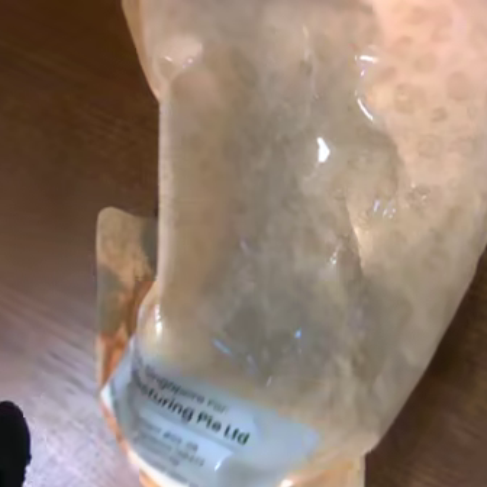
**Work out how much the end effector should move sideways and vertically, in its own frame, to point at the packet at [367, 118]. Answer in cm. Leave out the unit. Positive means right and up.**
2.2, 5.3

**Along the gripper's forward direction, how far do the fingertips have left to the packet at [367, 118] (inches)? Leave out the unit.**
1.9

